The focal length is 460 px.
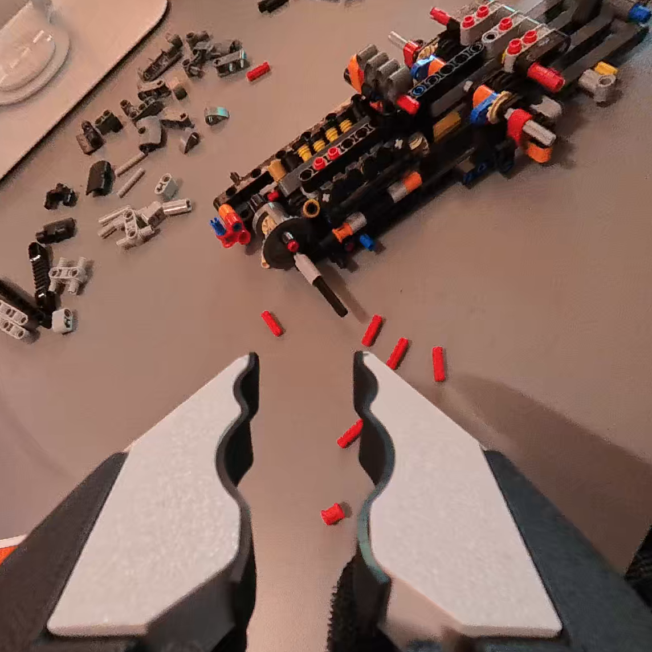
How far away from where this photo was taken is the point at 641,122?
24.1cm

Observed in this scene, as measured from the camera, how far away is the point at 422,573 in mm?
64

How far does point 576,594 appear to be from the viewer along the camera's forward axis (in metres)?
0.062

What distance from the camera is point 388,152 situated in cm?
22.9

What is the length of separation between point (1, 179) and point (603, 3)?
1.303 ft

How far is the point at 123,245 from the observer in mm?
289

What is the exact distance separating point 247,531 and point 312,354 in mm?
156

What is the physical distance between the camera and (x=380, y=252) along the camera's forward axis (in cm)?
24.4

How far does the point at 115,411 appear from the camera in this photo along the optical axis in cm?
23.9

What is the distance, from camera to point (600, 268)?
21.1 cm

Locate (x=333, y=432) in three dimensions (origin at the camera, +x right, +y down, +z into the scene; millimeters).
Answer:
(3, 50, 204)

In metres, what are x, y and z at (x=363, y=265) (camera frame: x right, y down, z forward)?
(0.018, -0.028, 0.243)

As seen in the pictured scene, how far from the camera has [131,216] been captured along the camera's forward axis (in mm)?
294

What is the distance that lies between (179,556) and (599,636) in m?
0.060

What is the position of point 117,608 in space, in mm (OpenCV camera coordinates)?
(-29, 40, 57)

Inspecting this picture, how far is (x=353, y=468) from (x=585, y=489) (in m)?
0.090
